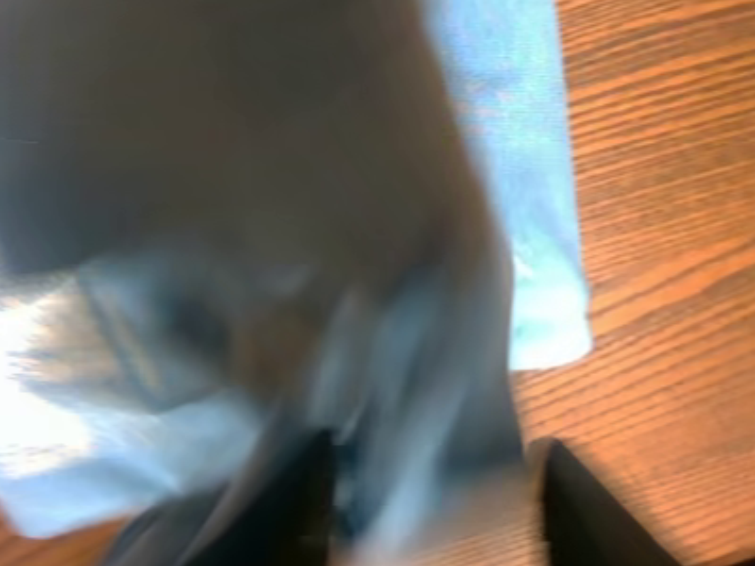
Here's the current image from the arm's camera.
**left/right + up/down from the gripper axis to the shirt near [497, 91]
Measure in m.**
0.019 m to the right, then 0.028 m up

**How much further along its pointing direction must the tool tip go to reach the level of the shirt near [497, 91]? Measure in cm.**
13.5 cm

